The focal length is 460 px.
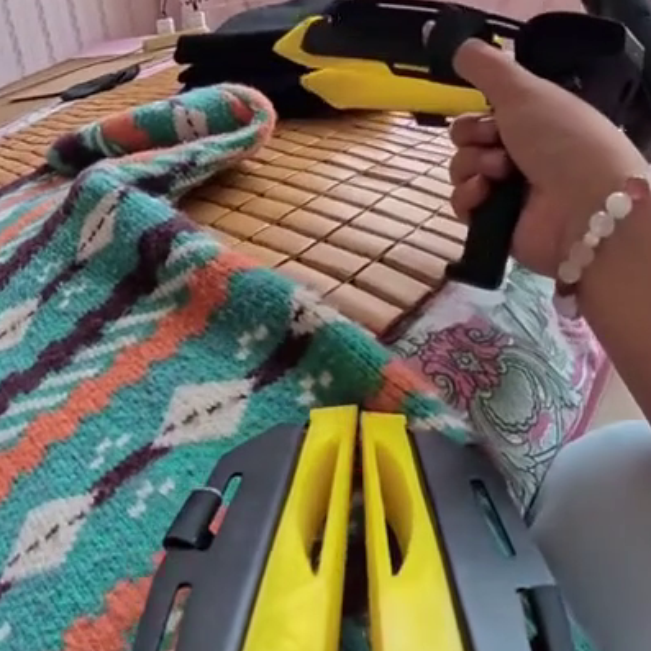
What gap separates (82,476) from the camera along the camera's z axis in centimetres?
16.1

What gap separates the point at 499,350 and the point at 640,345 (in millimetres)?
87

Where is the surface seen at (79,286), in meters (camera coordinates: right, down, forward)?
(-0.138, -0.026, 0.244)

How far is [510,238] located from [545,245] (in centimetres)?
3.4

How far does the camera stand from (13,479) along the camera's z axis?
6.42 inches

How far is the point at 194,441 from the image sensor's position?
169mm

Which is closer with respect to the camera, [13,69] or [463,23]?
[463,23]

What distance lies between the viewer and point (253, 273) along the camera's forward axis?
8.37 inches

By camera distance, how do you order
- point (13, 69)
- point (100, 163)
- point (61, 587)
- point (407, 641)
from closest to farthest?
point (407, 641) < point (61, 587) < point (100, 163) < point (13, 69)

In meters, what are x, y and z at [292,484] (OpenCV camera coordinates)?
(-0.007, 0.033, 0.094)

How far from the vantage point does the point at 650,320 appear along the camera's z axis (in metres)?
0.13

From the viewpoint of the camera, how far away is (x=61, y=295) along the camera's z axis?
24.1 cm

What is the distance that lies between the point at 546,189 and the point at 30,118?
3.335ft

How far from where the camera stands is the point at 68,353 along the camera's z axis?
0.21 meters

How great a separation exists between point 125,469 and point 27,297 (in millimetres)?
151

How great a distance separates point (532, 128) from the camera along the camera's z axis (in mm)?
165

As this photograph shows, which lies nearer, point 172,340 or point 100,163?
point 172,340

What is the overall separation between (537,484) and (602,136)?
156 millimetres

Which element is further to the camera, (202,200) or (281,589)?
(202,200)

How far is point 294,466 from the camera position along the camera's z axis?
0.10 metres

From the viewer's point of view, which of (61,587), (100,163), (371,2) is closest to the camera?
(61,587)

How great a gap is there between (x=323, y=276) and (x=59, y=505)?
17.6 centimetres

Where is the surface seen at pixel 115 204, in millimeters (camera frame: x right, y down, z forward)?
(-119, -72, 249)
